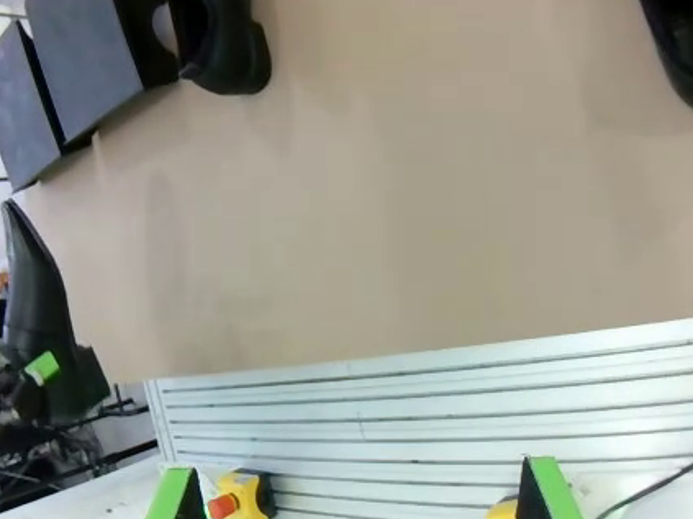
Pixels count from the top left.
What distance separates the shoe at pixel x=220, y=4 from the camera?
around 22.2 in
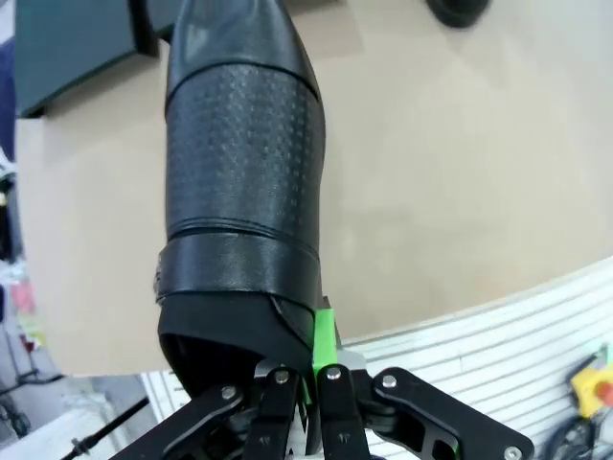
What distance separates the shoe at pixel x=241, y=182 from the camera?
around 4.8 in
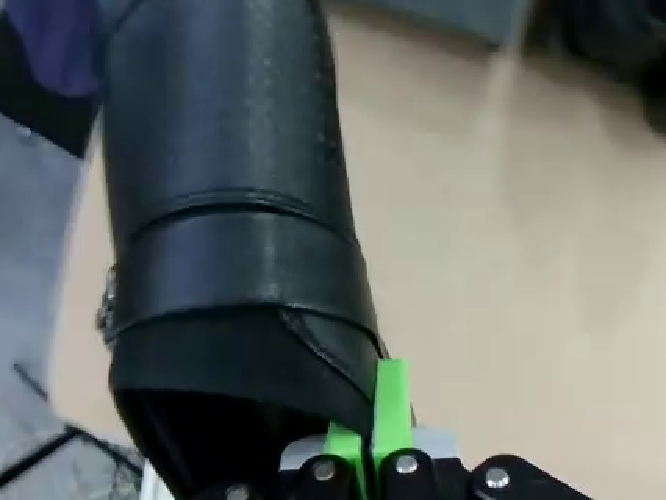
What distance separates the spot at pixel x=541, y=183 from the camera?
around 17.6 in
